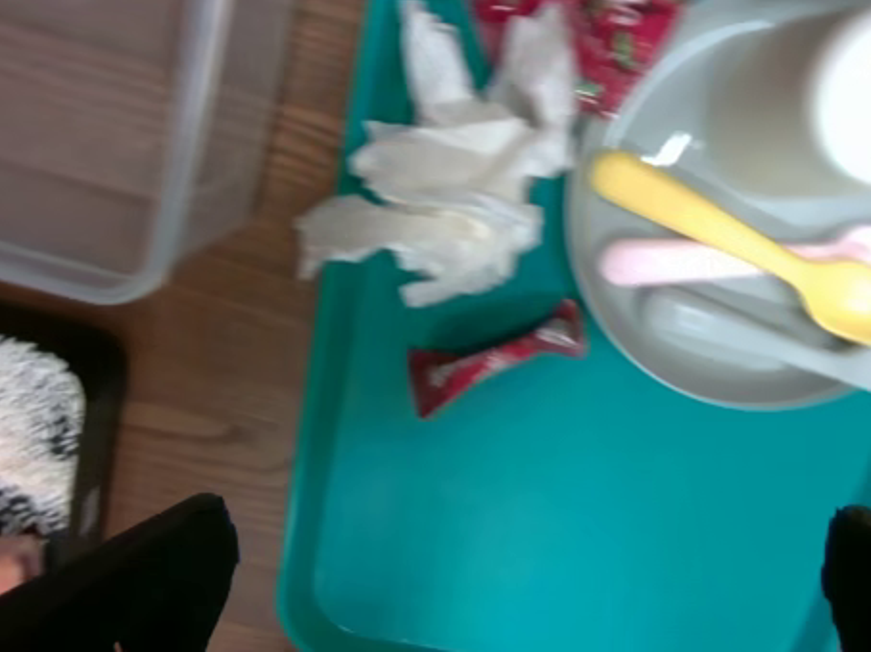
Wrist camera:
Distance from the fingertips to the napkin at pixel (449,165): 166 millimetres.
The camera is separated from the red foil wrapper at pixel (446,372) by 281 millimetres.
Seen from the wrist camera, the red foil wrapper at pixel (446,372) is offset from the fingertips by 38 millimetres left.
Distance from the fingertips to the tray at pixel (588,516): 247 millimetres.
